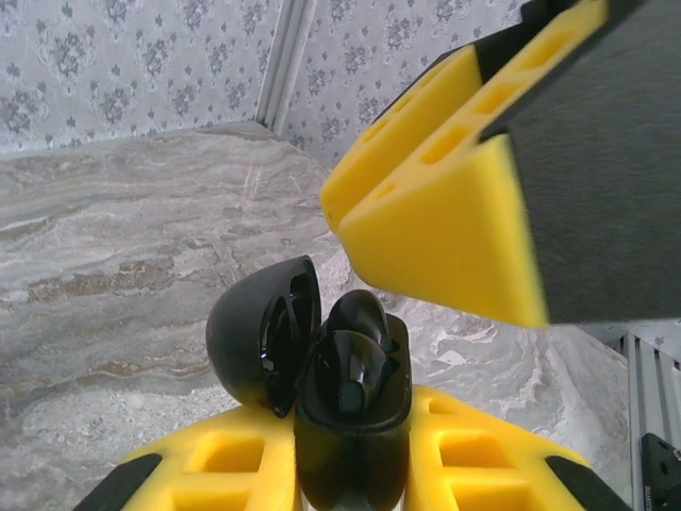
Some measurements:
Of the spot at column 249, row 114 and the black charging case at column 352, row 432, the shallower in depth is the black charging case at column 352, row 432.
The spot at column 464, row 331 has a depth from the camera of 49.7 cm.
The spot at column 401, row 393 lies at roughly 7.1 cm from the camera.
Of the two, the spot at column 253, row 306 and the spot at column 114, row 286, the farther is the spot at column 114, row 286.
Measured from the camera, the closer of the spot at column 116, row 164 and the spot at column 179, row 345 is the spot at column 179, row 345.
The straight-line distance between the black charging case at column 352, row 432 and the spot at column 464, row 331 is 46.3 cm.
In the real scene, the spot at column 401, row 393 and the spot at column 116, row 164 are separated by 54.6 cm, point to point.
